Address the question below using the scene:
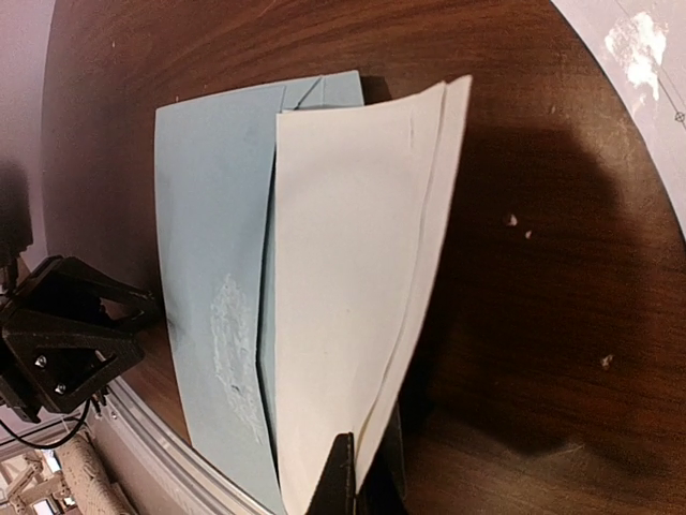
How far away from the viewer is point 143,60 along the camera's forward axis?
17.1 centimetres

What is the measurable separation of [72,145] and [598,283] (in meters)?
0.407

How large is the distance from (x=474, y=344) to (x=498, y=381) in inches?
0.51

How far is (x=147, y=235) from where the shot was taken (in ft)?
0.626

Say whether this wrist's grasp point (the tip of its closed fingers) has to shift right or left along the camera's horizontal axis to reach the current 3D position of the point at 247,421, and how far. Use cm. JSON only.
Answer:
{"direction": "left", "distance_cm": 5.1}

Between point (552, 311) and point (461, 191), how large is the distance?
3.8 cm

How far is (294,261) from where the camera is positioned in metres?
0.120

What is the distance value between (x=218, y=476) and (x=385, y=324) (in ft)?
0.649

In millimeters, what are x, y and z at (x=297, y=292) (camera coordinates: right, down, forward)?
(-17, 12, 121)

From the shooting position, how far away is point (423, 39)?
3.35 inches

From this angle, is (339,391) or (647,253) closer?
(647,253)

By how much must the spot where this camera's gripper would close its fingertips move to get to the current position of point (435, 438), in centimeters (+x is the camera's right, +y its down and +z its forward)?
(2.7, 0.5, 1.3)

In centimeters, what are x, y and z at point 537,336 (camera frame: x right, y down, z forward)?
(4.8, 2.1, 8.3)

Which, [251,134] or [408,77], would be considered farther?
[251,134]

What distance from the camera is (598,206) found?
0.070m

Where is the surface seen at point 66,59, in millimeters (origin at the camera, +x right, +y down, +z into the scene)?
(-317, -220, 282)

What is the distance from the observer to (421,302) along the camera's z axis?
0.091 m

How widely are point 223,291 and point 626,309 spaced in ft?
0.475

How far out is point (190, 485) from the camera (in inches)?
9.61

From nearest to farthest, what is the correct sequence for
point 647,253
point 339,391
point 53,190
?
point 647,253
point 339,391
point 53,190

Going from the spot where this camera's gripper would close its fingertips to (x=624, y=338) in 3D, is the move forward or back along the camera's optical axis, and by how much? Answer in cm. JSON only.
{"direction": "back", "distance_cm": 2.2}

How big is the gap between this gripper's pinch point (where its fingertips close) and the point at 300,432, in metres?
0.047

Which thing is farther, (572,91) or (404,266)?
(404,266)

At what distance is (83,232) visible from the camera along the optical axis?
28.1 cm

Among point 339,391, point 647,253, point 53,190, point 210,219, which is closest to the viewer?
point 647,253

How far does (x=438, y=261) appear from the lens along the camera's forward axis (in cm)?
9.6

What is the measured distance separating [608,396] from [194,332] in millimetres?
178
